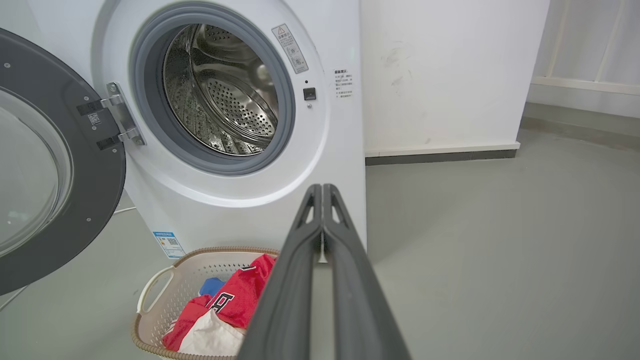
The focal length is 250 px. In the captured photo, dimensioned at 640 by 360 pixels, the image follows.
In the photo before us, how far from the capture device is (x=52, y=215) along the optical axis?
1.485ft

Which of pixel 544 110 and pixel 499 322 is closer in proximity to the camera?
pixel 499 322

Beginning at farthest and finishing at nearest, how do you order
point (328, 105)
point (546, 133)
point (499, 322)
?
point (546, 133)
point (499, 322)
point (328, 105)

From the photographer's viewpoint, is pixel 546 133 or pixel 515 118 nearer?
pixel 515 118

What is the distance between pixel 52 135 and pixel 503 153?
144.3 cm

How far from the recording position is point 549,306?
53.3 cm

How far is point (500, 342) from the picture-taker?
0.491 m

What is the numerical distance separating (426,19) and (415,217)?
2.255 ft

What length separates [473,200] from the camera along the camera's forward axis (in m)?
0.876

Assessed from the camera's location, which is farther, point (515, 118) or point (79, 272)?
point (515, 118)

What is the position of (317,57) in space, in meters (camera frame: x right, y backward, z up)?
(-0.001, -0.423, 0.206)

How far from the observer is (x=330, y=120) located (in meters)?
0.466

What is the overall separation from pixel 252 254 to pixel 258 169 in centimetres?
20.8

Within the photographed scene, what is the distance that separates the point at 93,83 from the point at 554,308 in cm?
110.6

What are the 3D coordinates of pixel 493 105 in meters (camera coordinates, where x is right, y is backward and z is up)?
(0.698, -0.968, 0.287)

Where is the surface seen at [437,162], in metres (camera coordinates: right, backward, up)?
(0.546, -1.129, 0.067)

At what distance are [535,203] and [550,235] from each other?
155mm

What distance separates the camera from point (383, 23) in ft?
2.865

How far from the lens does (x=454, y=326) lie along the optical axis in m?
0.534

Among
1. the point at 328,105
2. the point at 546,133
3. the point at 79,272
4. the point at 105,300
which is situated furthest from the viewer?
the point at 546,133

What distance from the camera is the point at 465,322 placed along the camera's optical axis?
1.764 feet

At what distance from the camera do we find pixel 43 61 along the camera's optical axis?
1.327 ft

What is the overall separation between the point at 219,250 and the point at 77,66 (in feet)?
1.602
